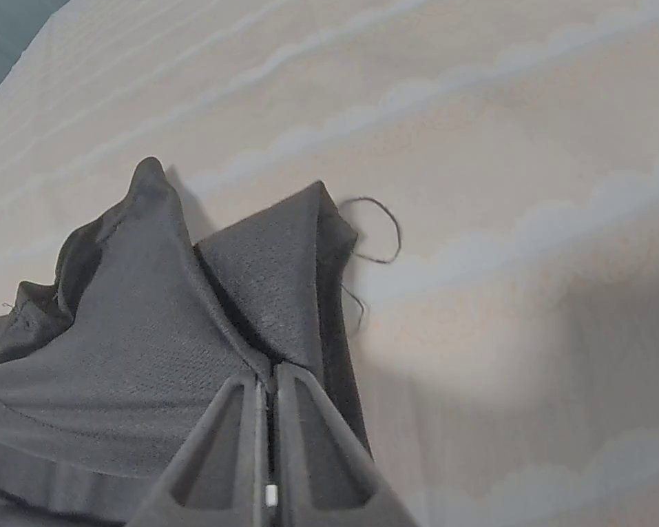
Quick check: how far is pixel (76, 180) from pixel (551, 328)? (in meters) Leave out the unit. 0.313
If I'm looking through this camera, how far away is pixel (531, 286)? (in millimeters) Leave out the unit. 112
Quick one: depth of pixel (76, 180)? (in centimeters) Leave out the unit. 23.5
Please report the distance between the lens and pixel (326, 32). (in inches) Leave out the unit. 7.6
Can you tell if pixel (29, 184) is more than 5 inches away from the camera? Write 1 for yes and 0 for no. 1
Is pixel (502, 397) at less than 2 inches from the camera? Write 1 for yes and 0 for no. 0
